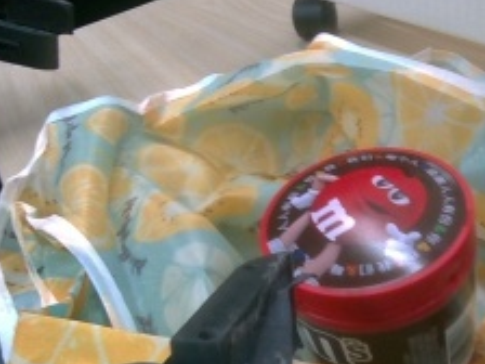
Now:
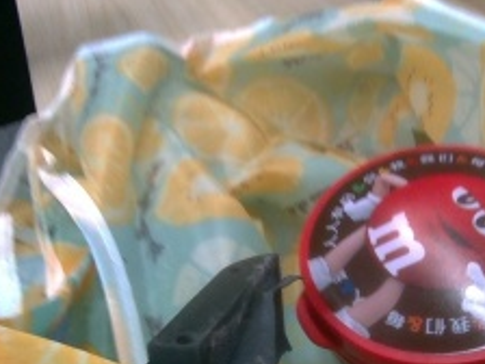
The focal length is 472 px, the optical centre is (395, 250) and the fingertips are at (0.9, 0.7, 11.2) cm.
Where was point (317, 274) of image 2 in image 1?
[274, 249]
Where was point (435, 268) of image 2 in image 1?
[363, 231]
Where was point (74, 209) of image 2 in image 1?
[65, 239]
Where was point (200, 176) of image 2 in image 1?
[170, 203]
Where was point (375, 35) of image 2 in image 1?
[306, 77]
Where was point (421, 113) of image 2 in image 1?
[353, 137]
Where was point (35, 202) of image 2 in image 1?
[22, 247]
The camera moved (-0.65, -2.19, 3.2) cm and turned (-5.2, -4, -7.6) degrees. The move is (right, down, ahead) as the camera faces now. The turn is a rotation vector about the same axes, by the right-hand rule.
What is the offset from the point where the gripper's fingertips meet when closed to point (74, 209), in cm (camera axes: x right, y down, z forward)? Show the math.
Match in image 1: (65, 239)
Lens distortion: small
Without the rotation = (65, 239) rotated by (5.2, 4, 7.6) degrees = (116, 157)
Parallax in y = 157 − 209 = -52 px
Pixels from centre = 157 − 250 = -93 px
Depth = (focal length × move down − pixels from centre × move ahead) ÷ parallax = (472 × (-2.19) − (-93) × 3.2) ÷ (-52) = (-1033.68 − (-297.6)) ÷ (-52) = -736.08 ÷ (-52) = 14.2 cm
Right of the camera = (x − centre x) × depth ÷ focal length = (74 − 395) × 14.2 ÷ 472 = -9.7 cm
Down from the camera = (y − centre y) × depth ÷ focal length = (209 − 250) × 14.2 ÷ 472 = -1.2 cm
Offset = (right, down, depth) − fingertips = (-9.7, -1.2, 14.2) − (0.9, 0.7, 11.2) = (-10.6, -1.9, 3.0) cm
Is that point where the fingertips would close? no
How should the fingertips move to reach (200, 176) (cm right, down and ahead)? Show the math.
Match in image 1: (170, 203)
Lens distortion: small
Without the rotation = (170, 203) rotated by (5.2, 4, 7.6) degrees = (217, 134)
Parallax in y = 134 − 176 = -42 px
Pixels from centre = 134 − 250 = -116 px
Depth = (focal length × move down − pixels from centre × move ahead) ÷ parallax = (472 × (-2.19) − (-116) × 3.2) ÷ (-42) = (-1033.68 − (-371.2)) ÷ (-42) = -662.48 ÷ (-42) = 15.8 cm
Right of the camera = (x − centre x) × depth ÷ focal length = (200 − 395) × 15.8 ÷ 472 = -6.5 cm
Down from the camera = (y − centre y) × depth ÷ focal length = (176 − 250) × 15.8 ÷ 472 = -2.5 cm
Offset = (right, down, depth) − fingertips = (-6.5, -2.5, 15.8) − (0.9, 0.7, 11.2) = (-7.4, -3.2, 4.6) cm
Is that point where the fingertips would close? no
